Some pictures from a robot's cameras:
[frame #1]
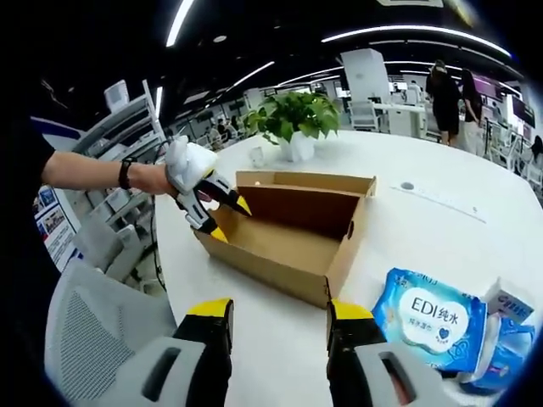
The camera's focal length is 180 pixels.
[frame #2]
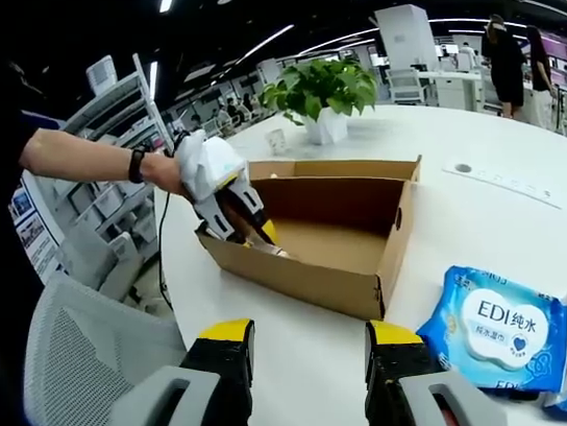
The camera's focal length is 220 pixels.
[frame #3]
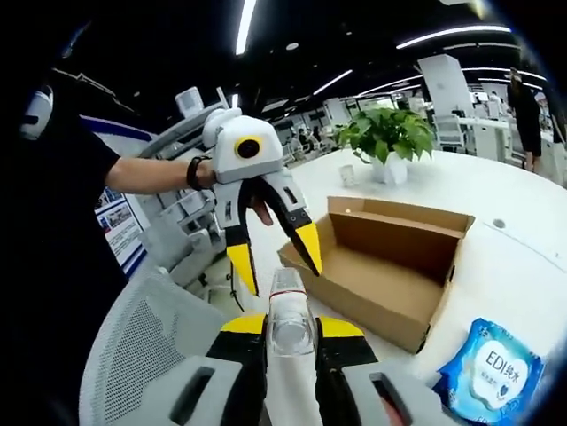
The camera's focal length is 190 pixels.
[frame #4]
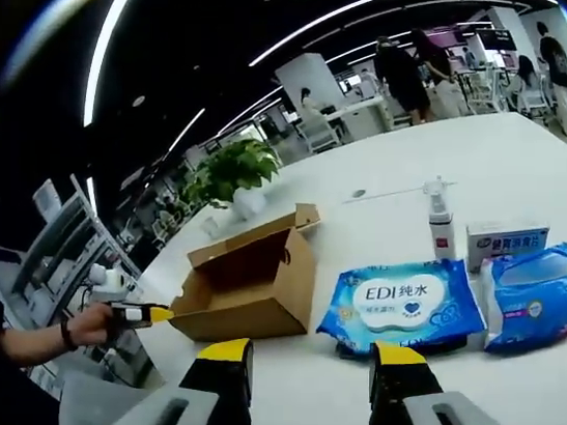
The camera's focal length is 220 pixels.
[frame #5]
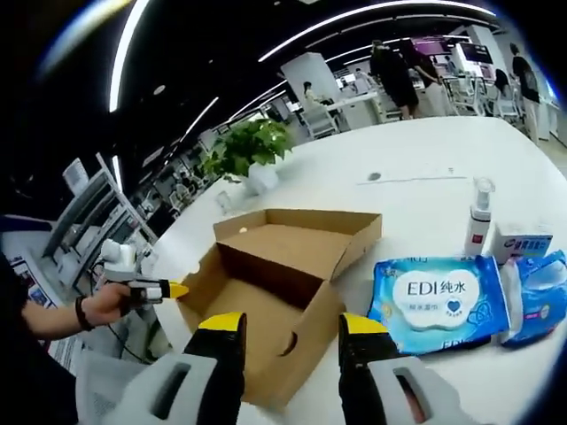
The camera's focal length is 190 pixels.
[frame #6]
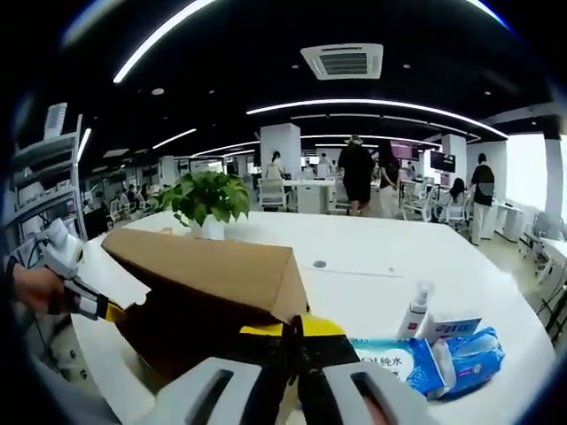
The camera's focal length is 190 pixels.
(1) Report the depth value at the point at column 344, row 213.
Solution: 3.183 metres
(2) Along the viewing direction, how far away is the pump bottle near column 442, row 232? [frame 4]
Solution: 0.201 metres
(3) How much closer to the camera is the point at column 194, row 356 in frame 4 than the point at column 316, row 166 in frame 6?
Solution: 4.991 metres
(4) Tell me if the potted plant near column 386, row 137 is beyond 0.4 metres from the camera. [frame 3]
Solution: Yep
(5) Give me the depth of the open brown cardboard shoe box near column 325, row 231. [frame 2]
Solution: 0.360 metres
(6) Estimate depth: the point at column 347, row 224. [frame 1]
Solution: 0.301 metres
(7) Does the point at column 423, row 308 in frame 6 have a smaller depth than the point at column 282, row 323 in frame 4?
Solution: Yep
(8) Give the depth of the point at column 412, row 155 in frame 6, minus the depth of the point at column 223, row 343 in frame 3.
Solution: 2.588 metres
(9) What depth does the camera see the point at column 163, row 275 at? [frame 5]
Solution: 0.649 metres
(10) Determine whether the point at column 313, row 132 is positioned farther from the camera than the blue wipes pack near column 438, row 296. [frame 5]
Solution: Yep
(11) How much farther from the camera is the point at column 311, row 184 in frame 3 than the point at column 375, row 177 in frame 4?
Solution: 0.418 metres
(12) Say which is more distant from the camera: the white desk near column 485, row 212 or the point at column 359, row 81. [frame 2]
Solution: The point at column 359, row 81
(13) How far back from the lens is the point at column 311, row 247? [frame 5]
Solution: 0.306 metres
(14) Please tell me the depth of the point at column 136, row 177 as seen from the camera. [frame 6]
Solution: 4.127 metres
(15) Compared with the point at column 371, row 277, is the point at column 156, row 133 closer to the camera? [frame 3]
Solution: Nope
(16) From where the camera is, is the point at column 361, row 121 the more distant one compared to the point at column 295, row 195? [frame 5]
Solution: Yep
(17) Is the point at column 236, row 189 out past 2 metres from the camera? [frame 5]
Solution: Nope
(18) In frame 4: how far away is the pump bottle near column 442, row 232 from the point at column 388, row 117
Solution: 3.182 metres
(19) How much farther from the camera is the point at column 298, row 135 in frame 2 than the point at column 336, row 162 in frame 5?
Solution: 0.297 metres
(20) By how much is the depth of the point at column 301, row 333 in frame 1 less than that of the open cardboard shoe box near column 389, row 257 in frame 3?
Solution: 0.140 metres
